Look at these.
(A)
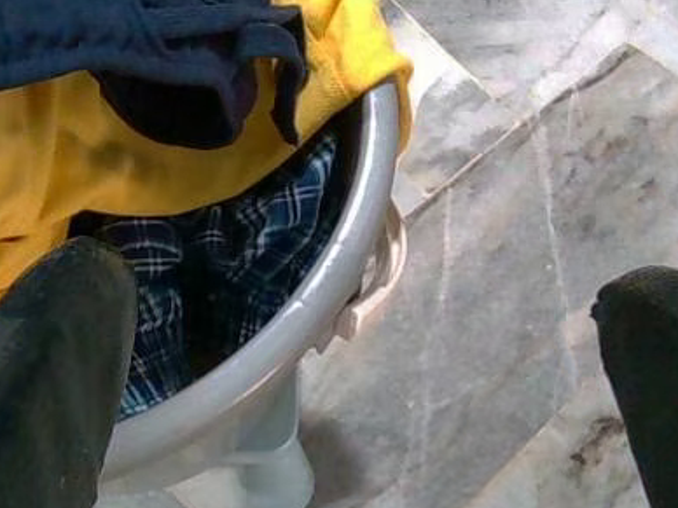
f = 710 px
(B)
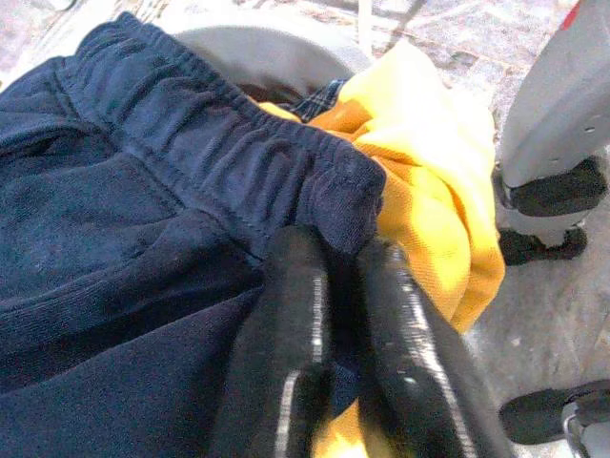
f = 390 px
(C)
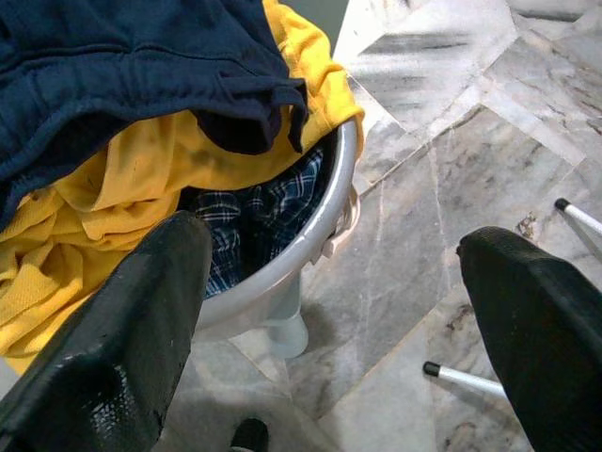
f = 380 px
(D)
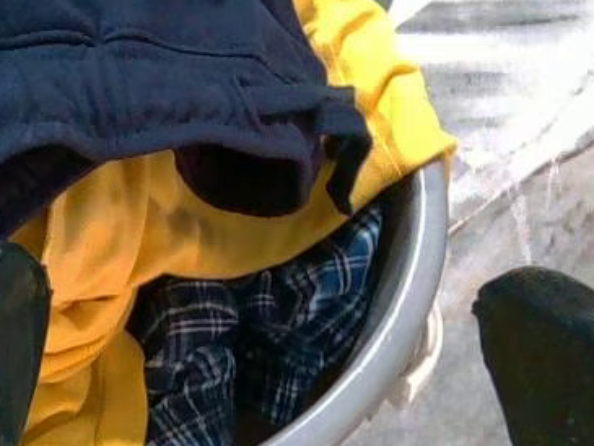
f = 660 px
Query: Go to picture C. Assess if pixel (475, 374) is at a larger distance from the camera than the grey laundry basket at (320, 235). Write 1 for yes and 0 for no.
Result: 1
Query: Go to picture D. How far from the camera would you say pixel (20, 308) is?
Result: Around 85 mm.
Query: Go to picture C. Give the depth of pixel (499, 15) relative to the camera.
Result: About 1203 mm.
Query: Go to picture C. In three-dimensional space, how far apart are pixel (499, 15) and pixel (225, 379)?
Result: Just about 1328 mm.
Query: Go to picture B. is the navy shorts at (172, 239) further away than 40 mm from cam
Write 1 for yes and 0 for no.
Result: 1
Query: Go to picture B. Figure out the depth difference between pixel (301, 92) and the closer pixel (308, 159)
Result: Pixel (301, 92) is farther by 204 mm.
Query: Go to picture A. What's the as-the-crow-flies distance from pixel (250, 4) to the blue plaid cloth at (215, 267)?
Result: Best guess: 109 mm.
